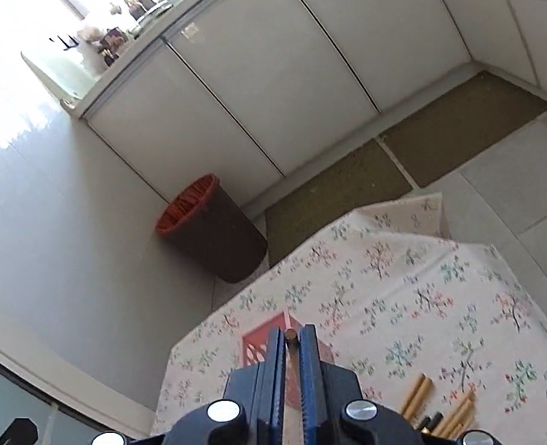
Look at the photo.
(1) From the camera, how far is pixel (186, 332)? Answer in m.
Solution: 1.034 m
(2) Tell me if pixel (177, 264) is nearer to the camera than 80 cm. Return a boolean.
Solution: false
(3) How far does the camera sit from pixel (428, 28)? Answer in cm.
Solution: 101.9 cm
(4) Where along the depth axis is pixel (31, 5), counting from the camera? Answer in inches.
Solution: 45.2 in
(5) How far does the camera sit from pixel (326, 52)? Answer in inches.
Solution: 42.1 in
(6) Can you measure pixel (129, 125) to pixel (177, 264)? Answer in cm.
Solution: 49.9 cm
